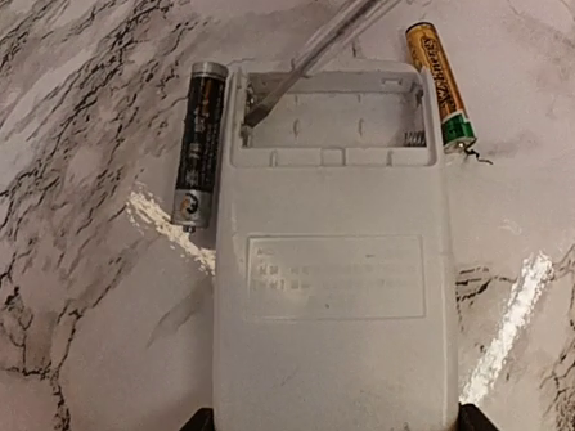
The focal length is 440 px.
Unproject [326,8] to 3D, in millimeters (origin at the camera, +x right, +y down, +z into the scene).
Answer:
(12, -70, 136)

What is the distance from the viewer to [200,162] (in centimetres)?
11.1

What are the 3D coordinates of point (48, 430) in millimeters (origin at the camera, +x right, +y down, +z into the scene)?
(-69, 61, 102)

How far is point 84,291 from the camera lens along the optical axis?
0.369 feet

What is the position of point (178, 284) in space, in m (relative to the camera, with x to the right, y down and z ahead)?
(-0.029, 0.018, 0.112)

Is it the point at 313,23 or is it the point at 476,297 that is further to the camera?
the point at 313,23

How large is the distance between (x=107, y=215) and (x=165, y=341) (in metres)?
0.04

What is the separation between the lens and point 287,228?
0.310 feet

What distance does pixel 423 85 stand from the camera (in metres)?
0.11

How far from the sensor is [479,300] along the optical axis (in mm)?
108

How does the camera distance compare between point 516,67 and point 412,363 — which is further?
point 516,67

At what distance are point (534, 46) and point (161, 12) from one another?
0.440 feet

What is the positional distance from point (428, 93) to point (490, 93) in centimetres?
3.3

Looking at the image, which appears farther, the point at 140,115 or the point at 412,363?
the point at 140,115

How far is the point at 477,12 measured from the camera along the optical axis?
0.14 m

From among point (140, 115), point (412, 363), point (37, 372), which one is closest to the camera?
point (412, 363)

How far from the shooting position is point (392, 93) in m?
0.11

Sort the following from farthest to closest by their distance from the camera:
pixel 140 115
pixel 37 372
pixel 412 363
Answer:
pixel 140 115 → pixel 37 372 → pixel 412 363

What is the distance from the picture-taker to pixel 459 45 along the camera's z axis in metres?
0.13

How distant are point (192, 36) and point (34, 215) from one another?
7.6 cm

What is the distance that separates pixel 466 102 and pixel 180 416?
123mm

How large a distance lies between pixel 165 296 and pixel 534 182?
0.11 meters

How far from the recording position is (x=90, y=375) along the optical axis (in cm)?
10.6
